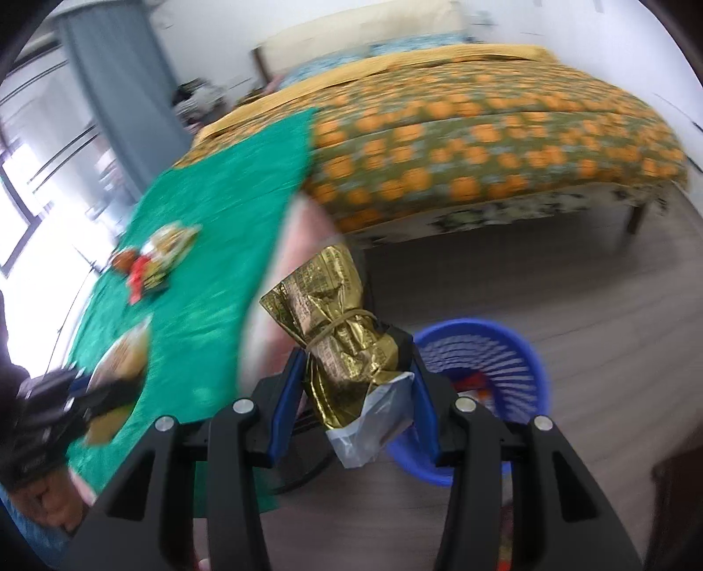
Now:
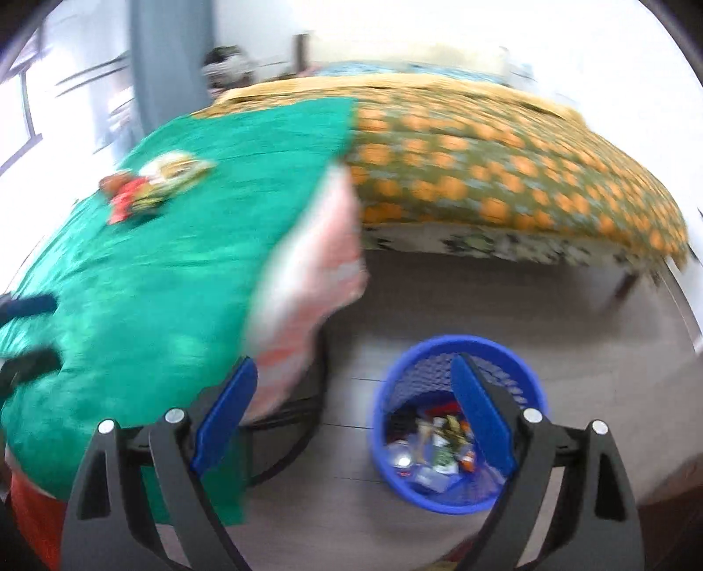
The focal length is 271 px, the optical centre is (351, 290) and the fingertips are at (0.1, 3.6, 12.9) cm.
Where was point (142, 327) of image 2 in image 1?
[174, 387]
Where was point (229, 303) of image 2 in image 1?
[225, 360]
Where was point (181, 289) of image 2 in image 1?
[195, 354]
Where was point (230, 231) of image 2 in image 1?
[219, 297]
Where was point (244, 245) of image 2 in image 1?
[230, 309]
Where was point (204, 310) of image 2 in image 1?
[212, 367]
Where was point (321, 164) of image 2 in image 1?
[282, 208]
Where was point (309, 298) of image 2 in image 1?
[279, 342]
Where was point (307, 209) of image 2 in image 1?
[271, 265]
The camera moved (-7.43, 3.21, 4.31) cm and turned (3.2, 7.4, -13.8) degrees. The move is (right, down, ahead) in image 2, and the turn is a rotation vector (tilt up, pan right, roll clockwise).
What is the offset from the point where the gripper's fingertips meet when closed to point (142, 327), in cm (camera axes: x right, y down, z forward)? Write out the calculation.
In image 1: (174, 387)
Lens distortion: too large to triangulate
Estimated depth ~ 13.8 cm
Right of the camera ~ -13.8 cm
Down from the camera ~ 2.5 cm
From the fingertips = (right, down, depth) - fingertips = (-13.8, 2.5, 13.8) - (0.1, 3.6, 12.9) = (-13.9, -1.1, 0.9) cm
Between the fingers? no
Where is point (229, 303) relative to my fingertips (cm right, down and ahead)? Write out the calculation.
In image 1: (225, 360)
Lens distortion: too large to triangulate
Estimated depth ~ 14.3 cm
Right of the camera ~ -7.0 cm
Down from the camera ~ 0.8 cm
From the fingertips = (right, down, depth) - fingertips = (-7.0, 0.8, 14.3) - (0.1, 3.6, 12.9) = (-7.1, -2.8, 1.4) cm
Between the fingers? no
